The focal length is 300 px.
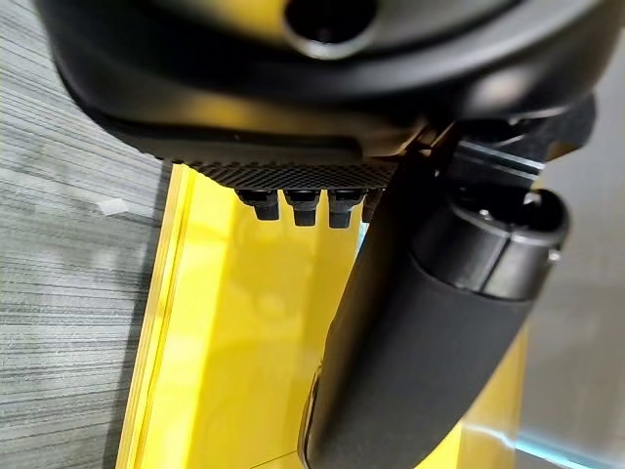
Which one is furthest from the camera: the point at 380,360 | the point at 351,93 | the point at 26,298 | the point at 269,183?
the point at 26,298

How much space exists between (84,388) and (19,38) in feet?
1.766

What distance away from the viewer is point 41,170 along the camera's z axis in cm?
43.6

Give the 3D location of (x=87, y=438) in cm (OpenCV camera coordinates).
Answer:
(-39.6, 31.8, 48.5)

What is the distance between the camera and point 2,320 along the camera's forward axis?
41.0cm

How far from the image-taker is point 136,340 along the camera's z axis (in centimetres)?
52.8

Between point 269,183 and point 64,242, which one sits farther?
point 64,242

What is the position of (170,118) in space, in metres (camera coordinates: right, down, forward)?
(-0.029, -0.024, 0.055)

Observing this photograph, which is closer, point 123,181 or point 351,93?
point 351,93

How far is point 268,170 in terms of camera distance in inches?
3.33

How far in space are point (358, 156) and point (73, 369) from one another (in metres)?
0.614

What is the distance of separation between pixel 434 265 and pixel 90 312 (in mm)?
596

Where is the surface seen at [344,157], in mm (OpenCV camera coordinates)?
(4, -21, 69)

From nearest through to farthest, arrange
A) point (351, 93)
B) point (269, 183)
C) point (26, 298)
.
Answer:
point (351, 93) → point (269, 183) → point (26, 298)

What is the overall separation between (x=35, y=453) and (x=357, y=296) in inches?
25.56

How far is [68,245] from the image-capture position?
462mm

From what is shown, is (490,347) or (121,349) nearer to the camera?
(490,347)

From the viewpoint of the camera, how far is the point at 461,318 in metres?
0.065

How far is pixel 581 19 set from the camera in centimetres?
4.1

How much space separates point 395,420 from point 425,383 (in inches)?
0.73

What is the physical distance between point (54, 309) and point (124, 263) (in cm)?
11.3

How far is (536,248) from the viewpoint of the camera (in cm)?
5.6

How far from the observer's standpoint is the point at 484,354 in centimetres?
6.9
